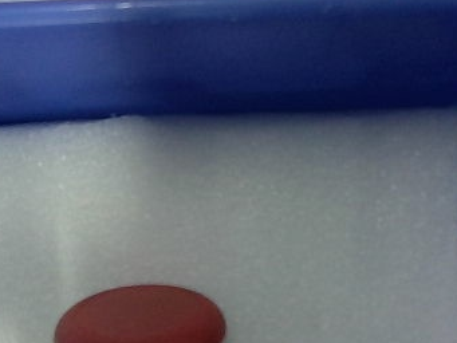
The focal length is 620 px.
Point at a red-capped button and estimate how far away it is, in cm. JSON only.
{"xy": [140, 335], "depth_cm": 14.9}
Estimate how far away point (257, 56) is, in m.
0.148
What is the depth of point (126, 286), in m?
0.181
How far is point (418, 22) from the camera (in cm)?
13.4
